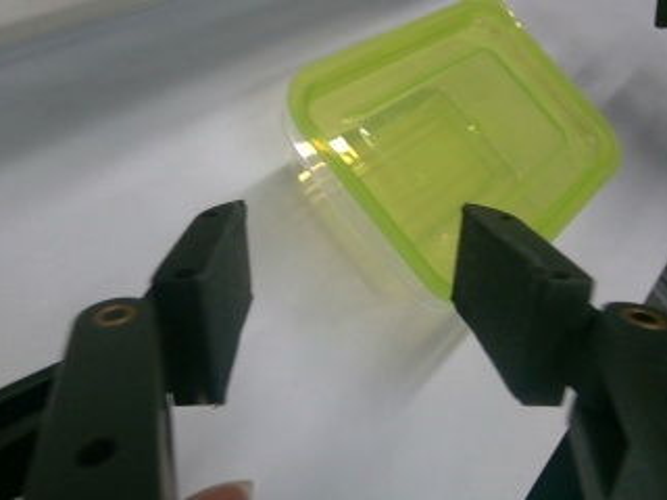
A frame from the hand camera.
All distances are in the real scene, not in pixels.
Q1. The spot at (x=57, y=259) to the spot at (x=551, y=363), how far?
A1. about 159 mm

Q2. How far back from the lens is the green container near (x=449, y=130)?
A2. about 254 mm

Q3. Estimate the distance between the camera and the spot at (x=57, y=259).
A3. about 159 mm

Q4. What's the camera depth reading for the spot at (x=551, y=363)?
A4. about 84 mm

